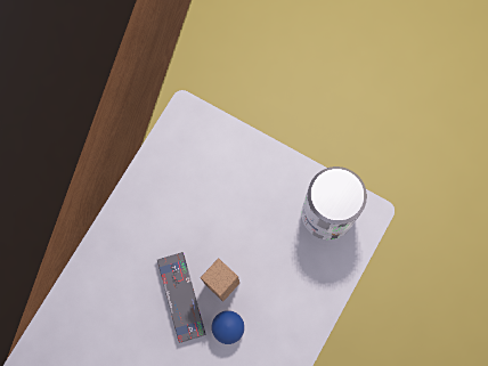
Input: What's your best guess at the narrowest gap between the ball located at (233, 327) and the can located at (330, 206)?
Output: 5.3 in
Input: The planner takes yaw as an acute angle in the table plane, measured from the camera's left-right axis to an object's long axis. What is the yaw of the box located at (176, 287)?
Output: 74°
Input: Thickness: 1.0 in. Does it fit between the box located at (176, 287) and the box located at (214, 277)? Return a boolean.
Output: false
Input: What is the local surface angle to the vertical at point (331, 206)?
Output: 90°
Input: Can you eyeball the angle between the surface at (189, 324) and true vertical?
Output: 90°
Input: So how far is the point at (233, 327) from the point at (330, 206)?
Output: 7.4 in
